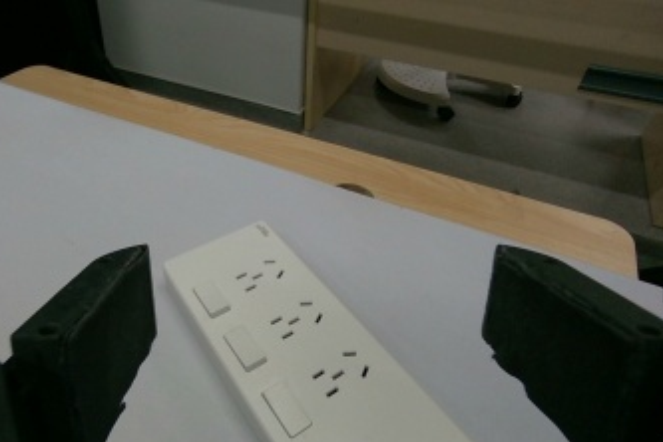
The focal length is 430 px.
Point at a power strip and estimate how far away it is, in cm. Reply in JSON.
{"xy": [307, 353], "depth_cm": 25.3}
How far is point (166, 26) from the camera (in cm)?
165.6
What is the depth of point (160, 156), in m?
0.446
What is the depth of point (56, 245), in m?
0.352
